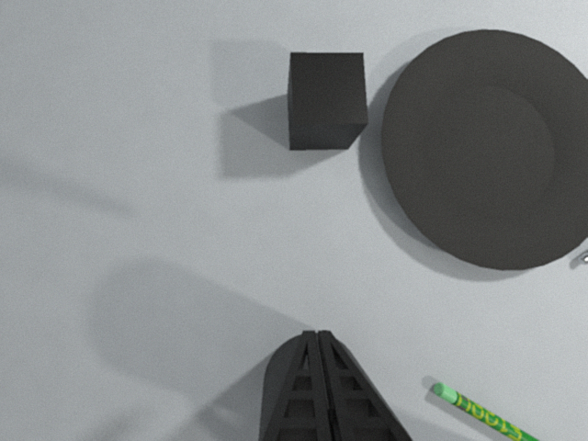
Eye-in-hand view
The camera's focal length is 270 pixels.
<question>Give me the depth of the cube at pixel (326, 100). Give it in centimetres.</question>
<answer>Maybe 16.4 centimetres.</answer>
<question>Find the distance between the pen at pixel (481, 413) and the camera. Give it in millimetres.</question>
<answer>190 millimetres or so.</answer>
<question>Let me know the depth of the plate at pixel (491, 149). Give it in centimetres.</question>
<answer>It's 21.4 centimetres away.</answer>
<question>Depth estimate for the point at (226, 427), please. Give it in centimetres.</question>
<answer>Roughly 18.7 centimetres.</answer>
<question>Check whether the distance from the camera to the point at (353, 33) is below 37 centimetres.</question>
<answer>yes</answer>
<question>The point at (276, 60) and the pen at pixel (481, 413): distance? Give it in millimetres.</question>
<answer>299 millimetres or so.</answer>
